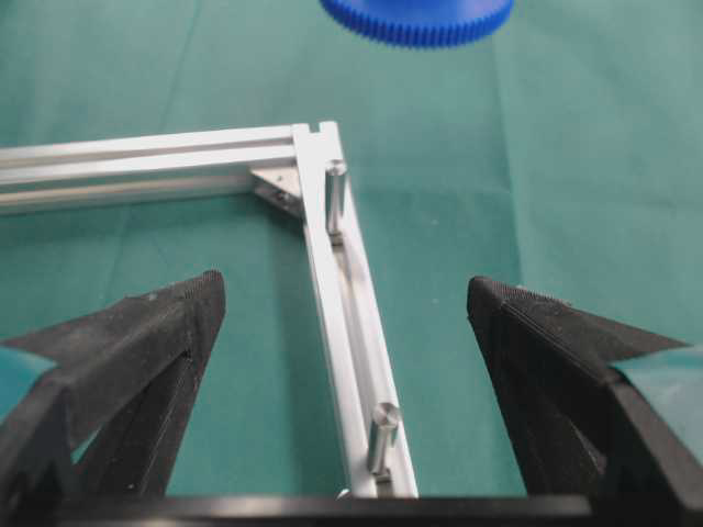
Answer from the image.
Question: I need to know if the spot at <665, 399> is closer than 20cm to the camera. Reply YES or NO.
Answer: YES

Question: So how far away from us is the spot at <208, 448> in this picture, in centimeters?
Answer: 30.2cm

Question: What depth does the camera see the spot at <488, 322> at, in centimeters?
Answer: 15.0cm

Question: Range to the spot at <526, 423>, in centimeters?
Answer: 13.3cm

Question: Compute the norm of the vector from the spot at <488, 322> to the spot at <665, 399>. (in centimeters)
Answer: 6.0cm

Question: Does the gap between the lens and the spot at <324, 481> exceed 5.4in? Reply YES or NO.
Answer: YES

